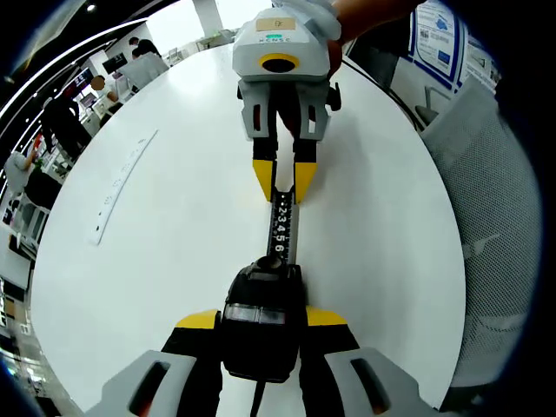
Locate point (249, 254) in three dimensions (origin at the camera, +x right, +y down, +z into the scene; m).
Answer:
(-0.019, 0.036, 0.187)

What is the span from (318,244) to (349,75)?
520 mm

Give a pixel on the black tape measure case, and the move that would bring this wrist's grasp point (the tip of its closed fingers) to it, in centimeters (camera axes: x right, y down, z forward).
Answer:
[263, 317], offset (-0.6, -1.0, -3.3)

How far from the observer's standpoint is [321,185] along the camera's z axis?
210 millimetres

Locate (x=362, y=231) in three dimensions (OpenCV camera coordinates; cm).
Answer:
(10.0, 1.2, 17.7)

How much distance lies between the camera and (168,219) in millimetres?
226

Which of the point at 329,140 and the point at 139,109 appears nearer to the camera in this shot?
the point at 329,140

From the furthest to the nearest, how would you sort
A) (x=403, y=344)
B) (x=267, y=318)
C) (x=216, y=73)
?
(x=216, y=73) > (x=403, y=344) > (x=267, y=318)

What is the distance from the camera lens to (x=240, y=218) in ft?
0.683

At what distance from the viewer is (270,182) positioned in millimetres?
190

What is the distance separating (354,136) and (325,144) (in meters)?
0.056

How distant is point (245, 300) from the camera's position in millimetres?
91

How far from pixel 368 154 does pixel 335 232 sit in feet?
0.444

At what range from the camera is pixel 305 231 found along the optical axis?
18.9cm

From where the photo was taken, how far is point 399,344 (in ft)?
0.383

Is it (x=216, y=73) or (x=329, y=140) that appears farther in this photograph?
(x=216, y=73)

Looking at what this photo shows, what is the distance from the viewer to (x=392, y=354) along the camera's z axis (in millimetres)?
114

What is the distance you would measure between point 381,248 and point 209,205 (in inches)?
8.15
